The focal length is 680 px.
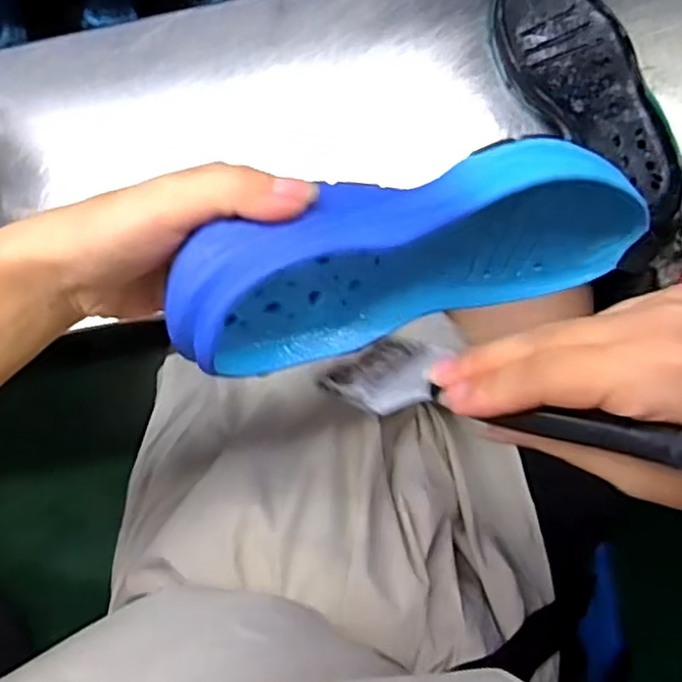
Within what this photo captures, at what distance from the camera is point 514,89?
1.640 feet

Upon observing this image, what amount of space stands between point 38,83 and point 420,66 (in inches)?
11.81

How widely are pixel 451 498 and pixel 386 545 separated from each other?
75mm

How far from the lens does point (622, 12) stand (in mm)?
513

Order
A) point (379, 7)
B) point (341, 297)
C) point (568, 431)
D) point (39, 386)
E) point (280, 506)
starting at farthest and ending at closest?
point (39, 386), point (379, 7), point (280, 506), point (341, 297), point (568, 431)

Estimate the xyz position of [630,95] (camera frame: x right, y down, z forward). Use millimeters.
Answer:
(209, -181, 493)

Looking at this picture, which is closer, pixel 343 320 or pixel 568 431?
pixel 568 431

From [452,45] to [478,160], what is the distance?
0.919 feet

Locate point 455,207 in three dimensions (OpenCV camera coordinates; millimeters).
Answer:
(45, -54, 268)

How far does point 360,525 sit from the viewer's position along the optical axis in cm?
40.5

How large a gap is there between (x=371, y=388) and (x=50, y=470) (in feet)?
3.11

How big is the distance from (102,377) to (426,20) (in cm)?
79.4

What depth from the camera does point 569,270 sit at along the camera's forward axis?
363 millimetres

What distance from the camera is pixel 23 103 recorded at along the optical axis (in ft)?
1.70

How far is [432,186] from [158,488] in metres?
0.33

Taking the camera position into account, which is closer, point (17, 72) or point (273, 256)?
point (273, 256)

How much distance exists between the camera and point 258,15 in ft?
1.69

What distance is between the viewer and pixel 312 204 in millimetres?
245

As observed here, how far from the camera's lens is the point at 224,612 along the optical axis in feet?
0.95

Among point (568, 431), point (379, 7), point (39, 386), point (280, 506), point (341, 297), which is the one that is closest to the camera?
point (568, 431)

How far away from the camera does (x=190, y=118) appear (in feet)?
1.70

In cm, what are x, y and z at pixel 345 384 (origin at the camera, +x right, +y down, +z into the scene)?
(0.1, 1.7, 29.0)

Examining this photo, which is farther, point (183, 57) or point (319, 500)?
point (183, 57)
